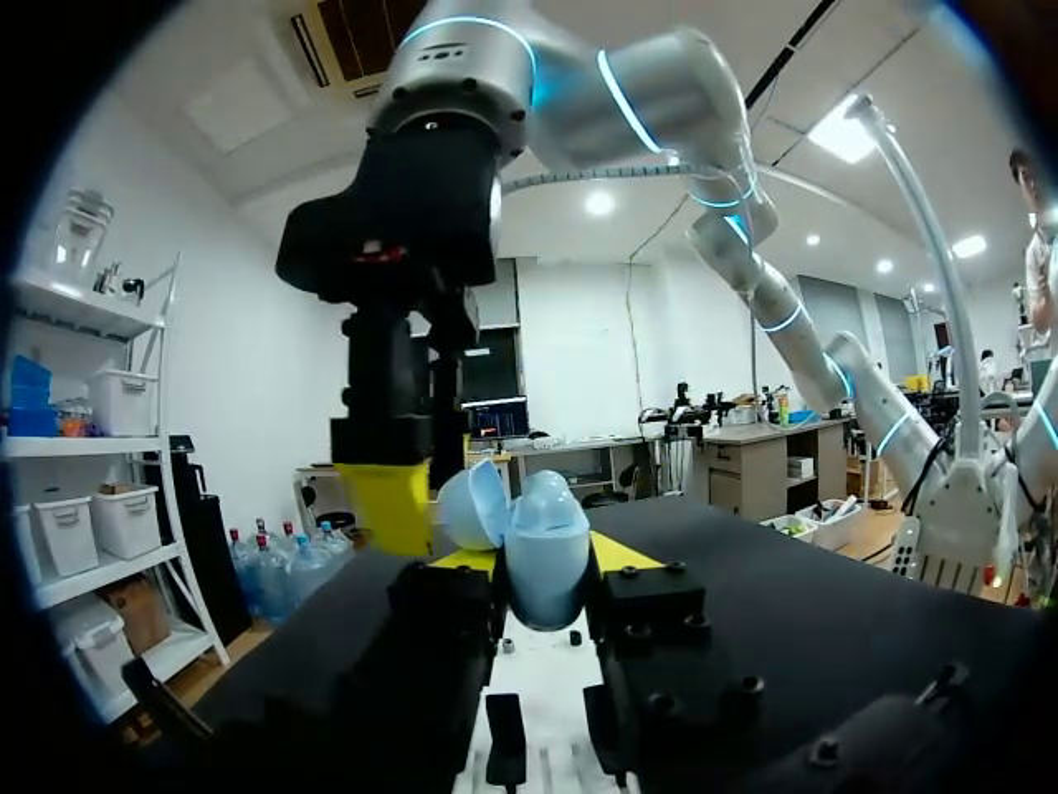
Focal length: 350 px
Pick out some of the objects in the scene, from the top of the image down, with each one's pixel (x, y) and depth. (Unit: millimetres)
computer monitor: [500, 419]; 2696 mm
white storage bin: [794, 526]; 1364 mm
plastic water bottle: [286, 545]; 1312 mm
plastic water bottle: [339, 548]; 1445 mm
plastic water bottle: [308, 568]; 1185 mm

